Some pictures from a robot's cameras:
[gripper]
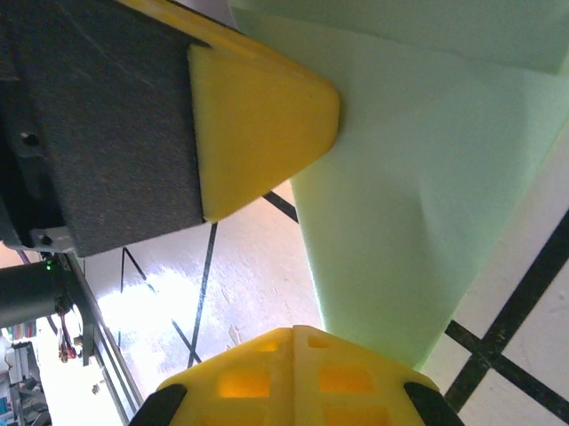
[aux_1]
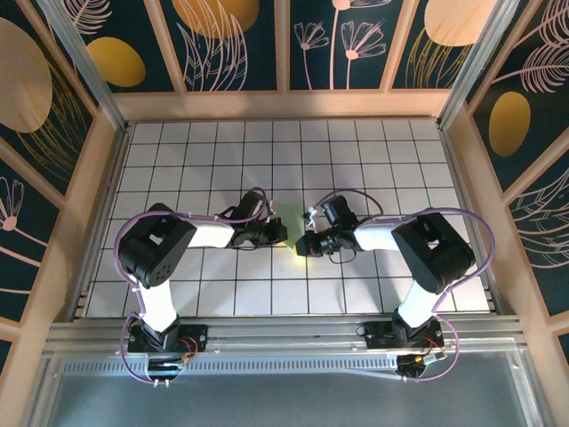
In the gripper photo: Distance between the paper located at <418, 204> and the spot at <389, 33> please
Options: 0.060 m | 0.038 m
0.038 m
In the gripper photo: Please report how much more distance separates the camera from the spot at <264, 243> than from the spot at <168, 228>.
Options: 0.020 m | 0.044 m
0.044 m
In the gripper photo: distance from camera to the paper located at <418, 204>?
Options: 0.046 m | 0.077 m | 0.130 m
0.077 m
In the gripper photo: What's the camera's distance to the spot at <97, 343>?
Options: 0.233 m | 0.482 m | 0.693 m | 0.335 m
0.335 m
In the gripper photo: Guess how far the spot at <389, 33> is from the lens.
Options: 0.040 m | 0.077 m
0.077 m
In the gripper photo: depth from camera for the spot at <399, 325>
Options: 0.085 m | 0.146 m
0.085 m
